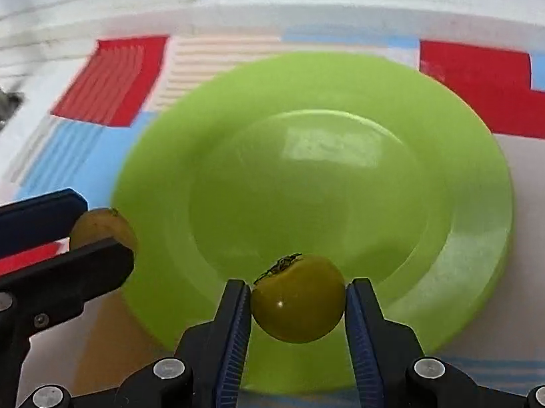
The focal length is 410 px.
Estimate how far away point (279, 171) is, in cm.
23.6
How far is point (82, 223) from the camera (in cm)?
14.0
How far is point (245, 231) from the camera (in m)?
0.214
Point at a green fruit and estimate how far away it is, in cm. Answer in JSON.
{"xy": [297, 301], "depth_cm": 11.3}
